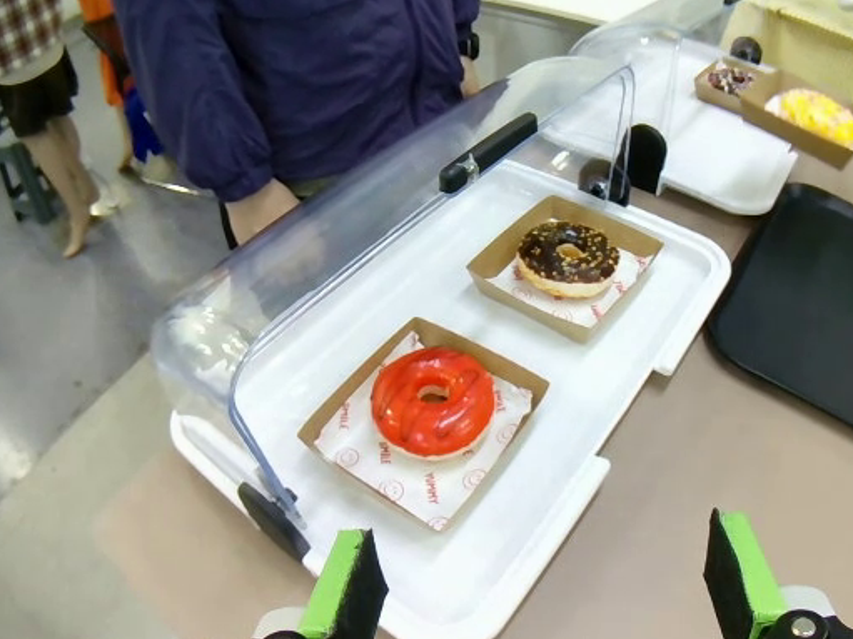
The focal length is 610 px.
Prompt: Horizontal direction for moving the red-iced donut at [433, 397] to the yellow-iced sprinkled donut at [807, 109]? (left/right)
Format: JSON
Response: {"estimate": "right"}

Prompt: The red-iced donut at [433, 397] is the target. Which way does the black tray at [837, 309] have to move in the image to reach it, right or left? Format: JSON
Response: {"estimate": "left"}

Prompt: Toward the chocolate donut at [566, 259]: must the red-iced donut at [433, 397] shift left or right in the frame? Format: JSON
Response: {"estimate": "right"}

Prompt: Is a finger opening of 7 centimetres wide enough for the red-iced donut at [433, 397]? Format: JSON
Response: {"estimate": false}

